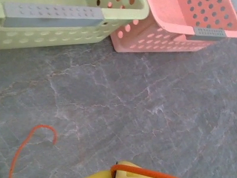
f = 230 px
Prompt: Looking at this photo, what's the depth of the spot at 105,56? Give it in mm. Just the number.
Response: 292

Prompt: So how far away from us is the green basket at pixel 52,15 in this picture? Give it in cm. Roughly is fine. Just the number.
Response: 16

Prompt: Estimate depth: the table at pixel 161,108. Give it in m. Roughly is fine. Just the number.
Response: 0.32

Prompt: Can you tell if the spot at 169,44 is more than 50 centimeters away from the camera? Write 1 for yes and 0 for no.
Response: 0

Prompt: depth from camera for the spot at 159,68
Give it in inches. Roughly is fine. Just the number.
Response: 14

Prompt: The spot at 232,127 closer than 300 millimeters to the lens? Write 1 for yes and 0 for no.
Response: 0

